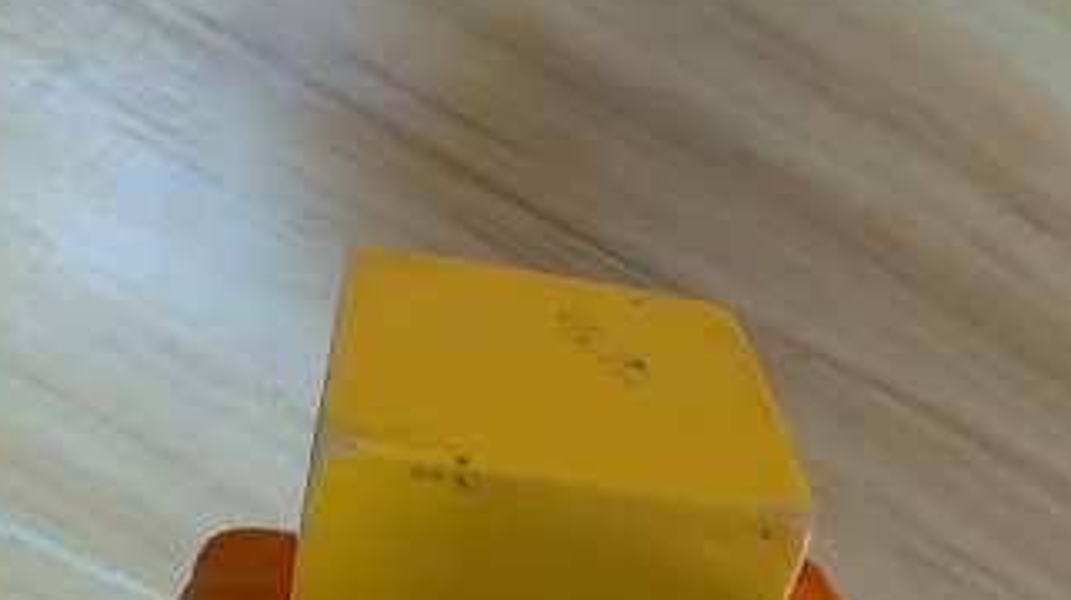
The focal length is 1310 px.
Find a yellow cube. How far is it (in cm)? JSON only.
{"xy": [552, 551], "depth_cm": 10.8}
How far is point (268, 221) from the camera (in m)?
0.216
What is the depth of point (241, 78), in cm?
20.7
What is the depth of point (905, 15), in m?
0.206
